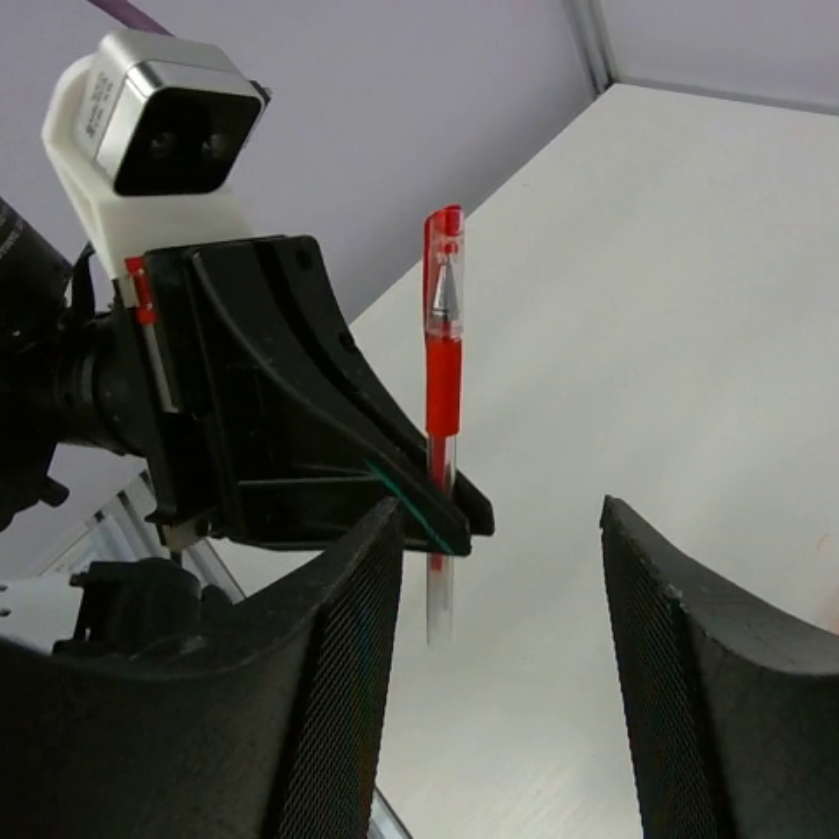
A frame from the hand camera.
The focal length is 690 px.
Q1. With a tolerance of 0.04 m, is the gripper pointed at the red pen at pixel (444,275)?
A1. yes

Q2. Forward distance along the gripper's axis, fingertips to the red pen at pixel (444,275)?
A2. 7.1 cm

